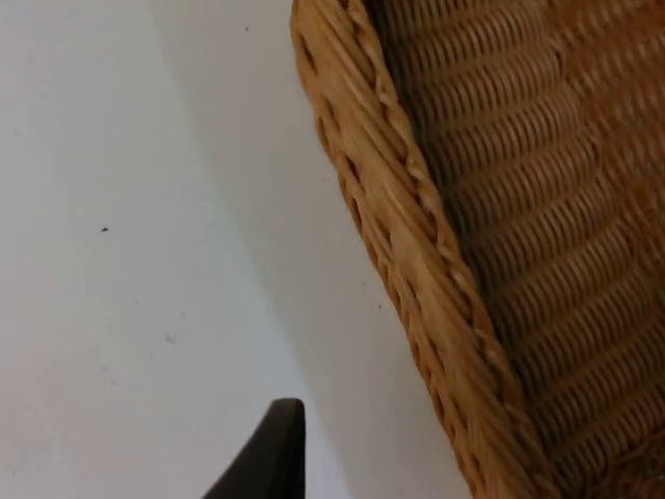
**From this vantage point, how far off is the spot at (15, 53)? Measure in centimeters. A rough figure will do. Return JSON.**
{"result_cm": 21}

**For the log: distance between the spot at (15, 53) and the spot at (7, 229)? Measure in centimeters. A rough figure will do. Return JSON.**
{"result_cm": 6}

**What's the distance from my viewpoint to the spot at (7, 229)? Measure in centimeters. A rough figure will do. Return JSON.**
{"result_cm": 20}

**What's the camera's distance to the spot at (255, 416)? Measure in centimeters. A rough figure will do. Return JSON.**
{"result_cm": 21}

